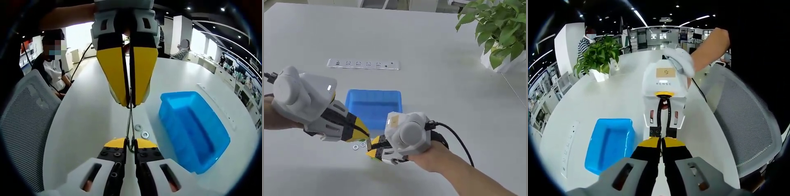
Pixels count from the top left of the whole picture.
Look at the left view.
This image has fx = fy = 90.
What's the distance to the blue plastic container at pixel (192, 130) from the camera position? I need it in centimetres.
Roughly 15.2 cm

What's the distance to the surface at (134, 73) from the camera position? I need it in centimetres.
Roughly 6.0 cm

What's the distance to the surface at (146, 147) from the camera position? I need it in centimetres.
Roughly 8.1 cm

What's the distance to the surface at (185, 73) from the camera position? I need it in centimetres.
Roughly 42.5 cm

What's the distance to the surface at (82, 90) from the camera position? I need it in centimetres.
Roughly 26.2 cm

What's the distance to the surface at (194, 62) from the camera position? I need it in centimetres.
Roughly 224.4 cm

